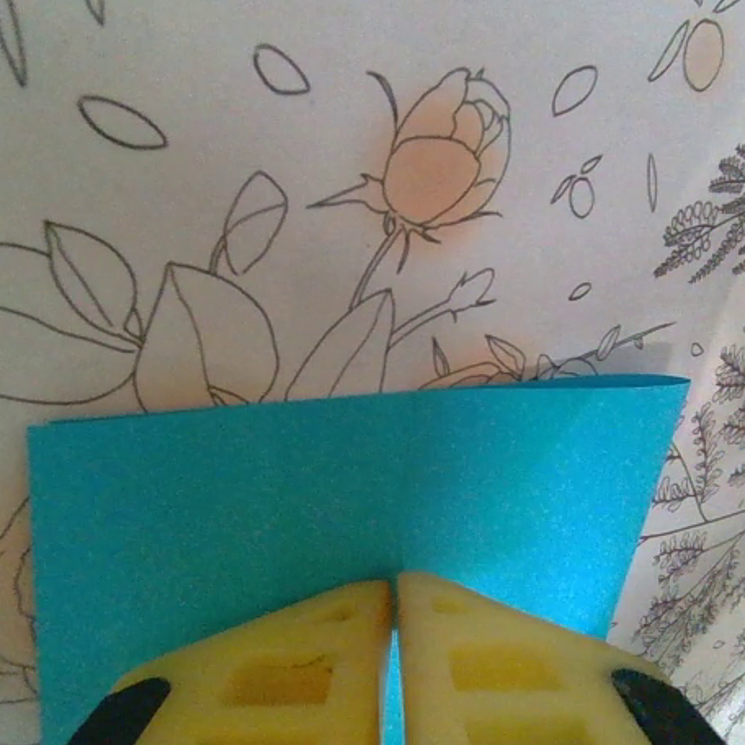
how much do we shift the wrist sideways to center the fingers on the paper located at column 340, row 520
left by 0.007 meters
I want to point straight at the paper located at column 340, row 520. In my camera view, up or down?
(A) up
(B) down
A
